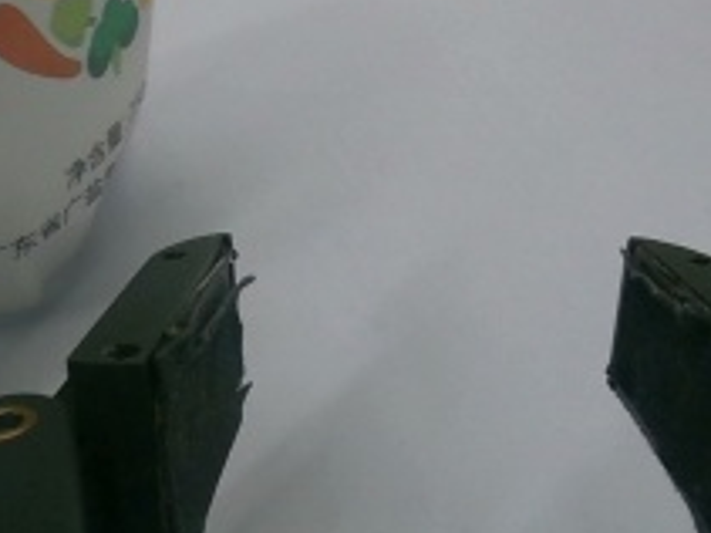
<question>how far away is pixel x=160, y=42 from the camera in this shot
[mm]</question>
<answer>Approx. 204 millimetres</answer>
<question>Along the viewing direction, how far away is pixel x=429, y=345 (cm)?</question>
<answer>Approx. 16.0 centimetres</answer>
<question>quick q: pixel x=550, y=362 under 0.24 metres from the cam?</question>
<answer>Yep</answer>
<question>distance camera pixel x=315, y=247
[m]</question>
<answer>Approx. 0.171 metres</answer>
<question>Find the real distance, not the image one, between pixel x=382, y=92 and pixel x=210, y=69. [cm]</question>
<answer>Approx. 4.7 centimetres</answer>
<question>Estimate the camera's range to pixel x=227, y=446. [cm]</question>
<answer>Approx. 9.9 centimetres</answer>
